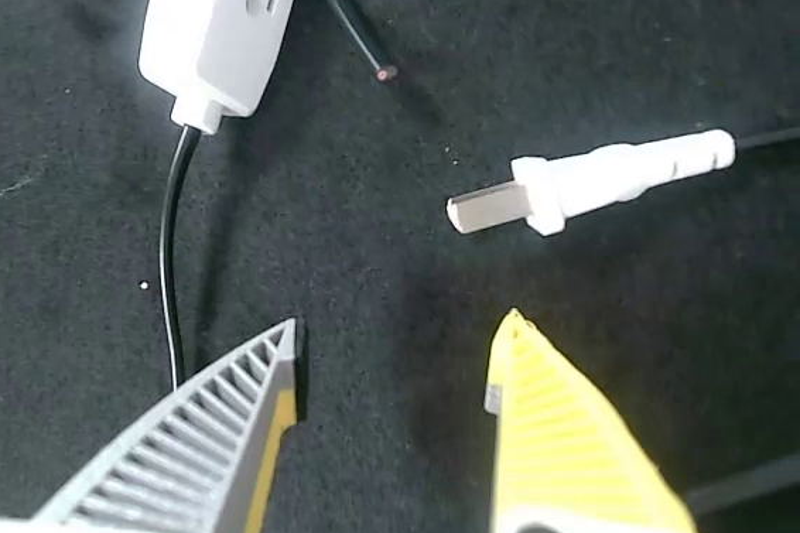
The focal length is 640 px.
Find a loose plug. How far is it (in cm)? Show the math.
Position in the image: (588, 181)
Edge pixels: (446, 209), (723, 169)
Size in pixels = sqrt((723 - 446)^2 + (209 - 169)^2) = 280 px
Actual size: about 5.6 cm
Distance = focal length * actual size / size in pixels = 640 * 5.6 / 280 = 12.8 cm
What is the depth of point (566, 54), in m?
0.146
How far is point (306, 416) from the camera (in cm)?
14.6
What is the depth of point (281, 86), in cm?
17.0
